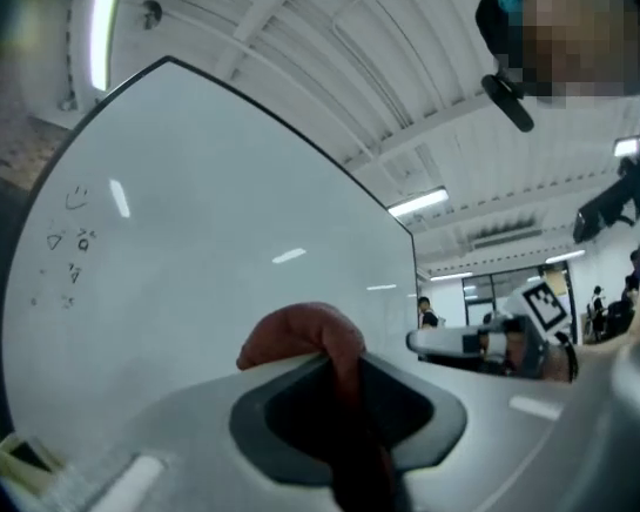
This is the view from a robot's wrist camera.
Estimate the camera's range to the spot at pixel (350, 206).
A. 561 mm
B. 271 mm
A
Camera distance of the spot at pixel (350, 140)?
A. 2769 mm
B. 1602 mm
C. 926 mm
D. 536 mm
B
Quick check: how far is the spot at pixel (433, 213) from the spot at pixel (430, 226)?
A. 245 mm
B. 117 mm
A
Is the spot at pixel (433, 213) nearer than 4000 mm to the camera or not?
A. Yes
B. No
A
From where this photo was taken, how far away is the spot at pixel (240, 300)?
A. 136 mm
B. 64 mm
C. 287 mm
C
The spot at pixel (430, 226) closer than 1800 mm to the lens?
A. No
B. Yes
A
